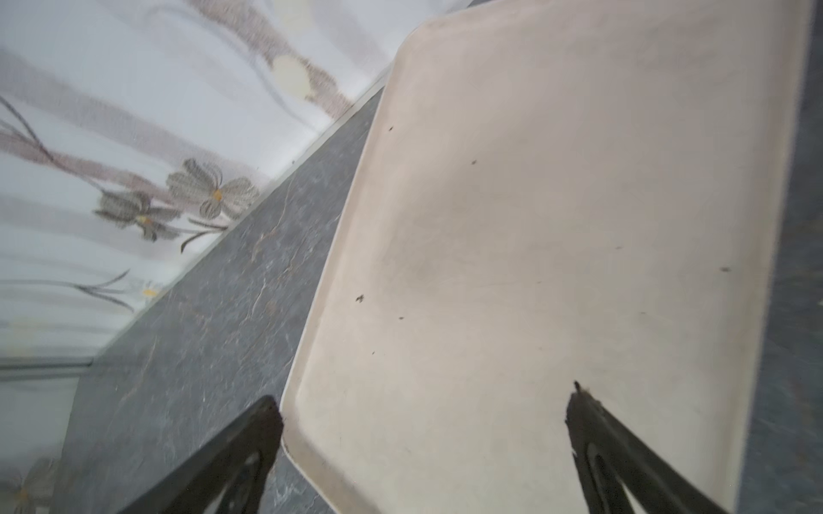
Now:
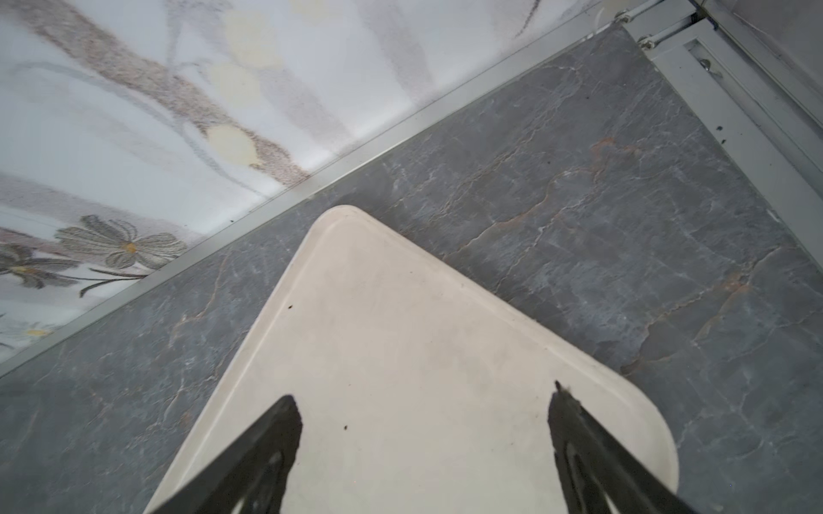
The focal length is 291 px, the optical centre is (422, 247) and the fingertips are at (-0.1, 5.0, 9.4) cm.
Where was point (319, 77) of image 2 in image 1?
out of view
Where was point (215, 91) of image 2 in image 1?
[278, 20]
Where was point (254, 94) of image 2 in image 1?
[306, 19]
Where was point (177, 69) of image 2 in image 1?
[251, 2]
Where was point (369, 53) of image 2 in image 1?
out of view
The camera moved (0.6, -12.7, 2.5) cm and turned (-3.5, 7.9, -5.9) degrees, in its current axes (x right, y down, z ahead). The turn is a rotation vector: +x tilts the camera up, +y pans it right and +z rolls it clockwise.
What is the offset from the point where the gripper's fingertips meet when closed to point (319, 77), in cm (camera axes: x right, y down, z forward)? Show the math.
Same point in image 1: out of view, so can't triangulate
Estimated depth ≈ 23.8 cm
Right of the camera ≈ -8.4 cm
Down from the camera ≈ -13.0 cm
Offset = (right, down, depth) - fingertips = (-8.4, -13.0, 23.8) - (-0.1, 5.0, 9.4) = (-8.3, -18.0, 14.4) cm
Would the fingertips close on that exact spot? no
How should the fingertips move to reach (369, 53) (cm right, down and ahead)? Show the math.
Same point in image 1: out of view, so can't triangulate
Estimated depth ≈ 23.3 cm
Right of the camera ≈ -4.3 cm
Down from the camera ≈ -14.5 cm
Offset = (right, down, depth) - fingertips = (-4.3, -14.5, 23.3) - (-0.1, 5.0, 9.4) = (-4.2, -19.5, 13.9) cm
Would the fingertips close on that exact spot? no
